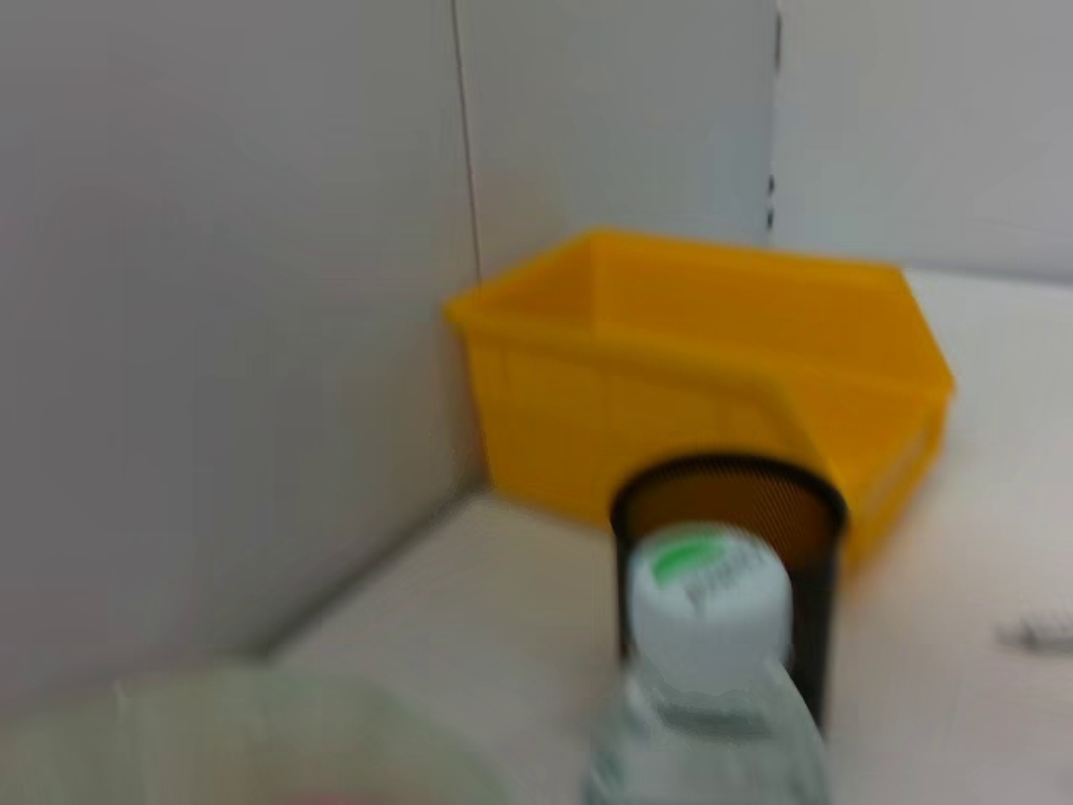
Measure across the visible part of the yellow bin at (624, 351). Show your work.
Physical size ≈ 24.0 cm
Edges: (468, 352), (942, 425)
Apparent size = √((942 - 468)² + (425 - 352)²) = 480 px
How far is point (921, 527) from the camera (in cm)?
51.5
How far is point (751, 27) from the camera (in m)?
0.77
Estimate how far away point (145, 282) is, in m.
0.38
